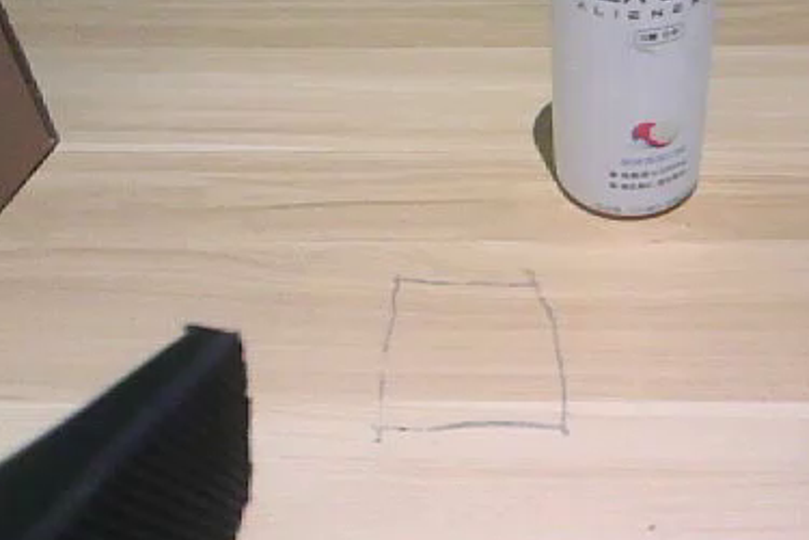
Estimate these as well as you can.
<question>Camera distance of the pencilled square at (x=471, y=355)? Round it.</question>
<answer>41 centimeters</answer>
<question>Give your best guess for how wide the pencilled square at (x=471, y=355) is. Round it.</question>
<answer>7 centimeters</answer>
